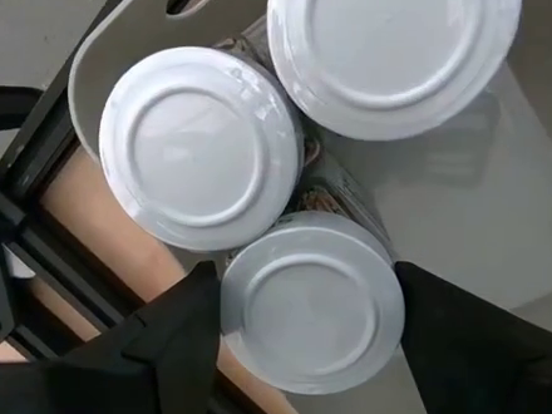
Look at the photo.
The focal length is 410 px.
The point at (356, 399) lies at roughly 8.9 inches from the camera.
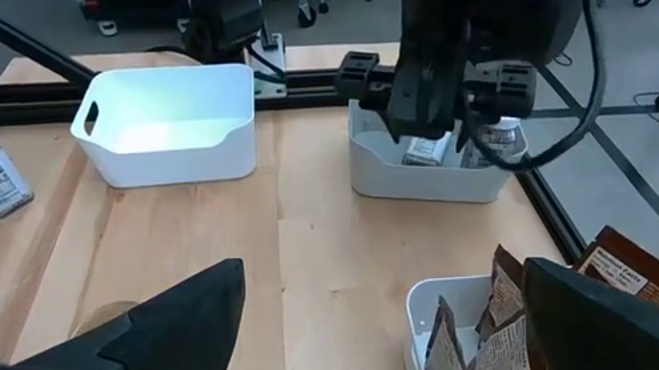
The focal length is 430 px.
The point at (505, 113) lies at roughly 15.1 inches from the camera.
